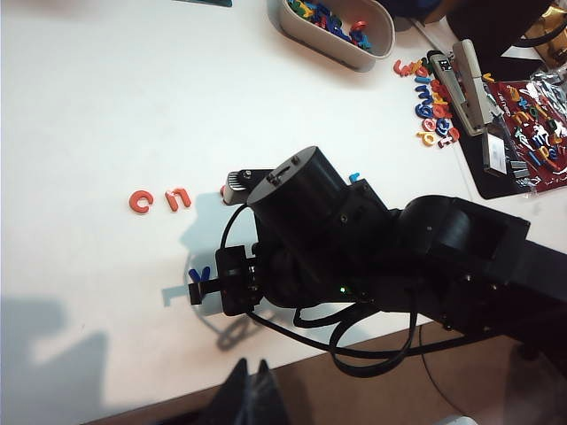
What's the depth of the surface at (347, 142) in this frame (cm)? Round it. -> 58
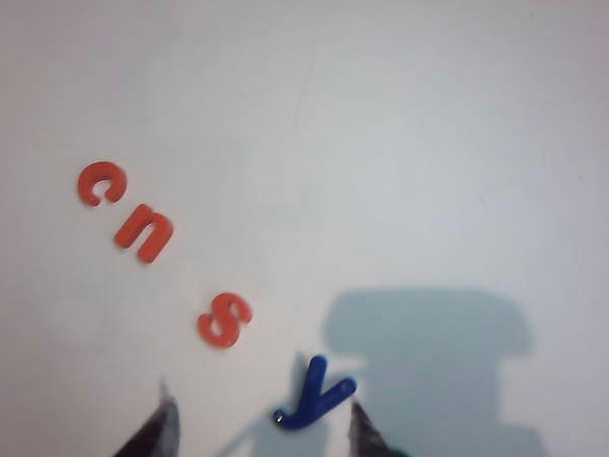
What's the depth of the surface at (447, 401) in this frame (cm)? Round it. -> 19
